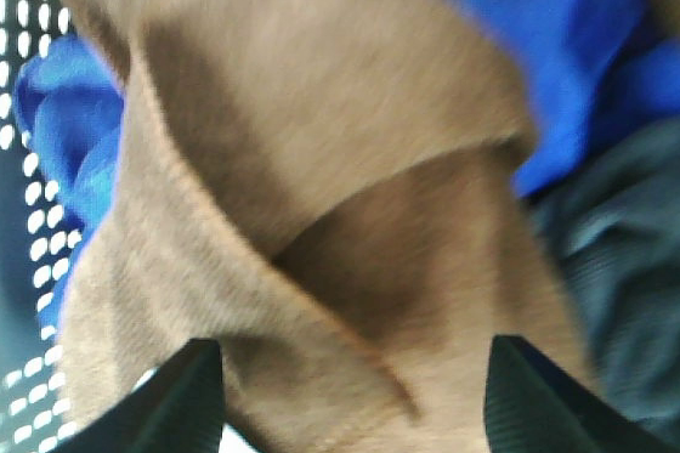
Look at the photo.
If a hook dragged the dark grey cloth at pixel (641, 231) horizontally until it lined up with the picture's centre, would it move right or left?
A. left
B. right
A
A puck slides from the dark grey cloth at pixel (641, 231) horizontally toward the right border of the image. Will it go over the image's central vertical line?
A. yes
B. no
B
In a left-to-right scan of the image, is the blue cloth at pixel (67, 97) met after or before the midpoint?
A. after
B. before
B
